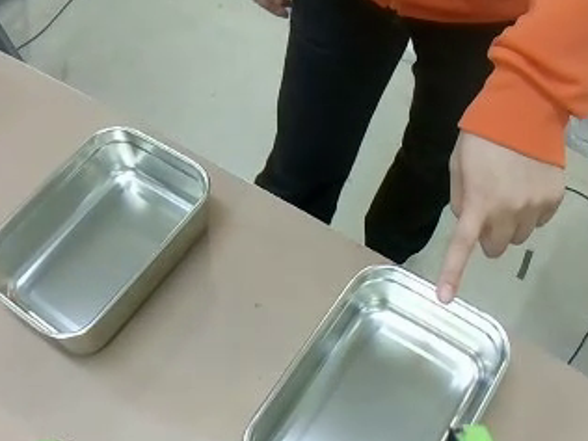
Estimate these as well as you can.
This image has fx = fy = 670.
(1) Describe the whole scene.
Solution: Two empty rectangular metal trays sit on a light brown table, one on the left and one toward the lower right. Someone in an orange top and black trousers stands on the far side, with a finger pointing down at the right tray. Behind the table is a pale floor with some dark cables, and a bit of something bright green shows at the bottom edge.
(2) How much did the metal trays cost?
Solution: Can't tell from the photo.
(3) Check: point (374, 28) nearer than 1200 mm to camera? Write 1 for yes and 0 for no.
Solution: 1
(4) Give me the depth of the container at (374, 402).
Solution: From where the picture was taken, the container at (374, 402) is about 487 mm away.
(5) What's the range from the camera to point (248, 391)?
Solution: The camera is separated from point (248, 391) by 492 mm.
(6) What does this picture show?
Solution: A person in an orange top points a finger at one of two empty, shiny metal trays on a table.
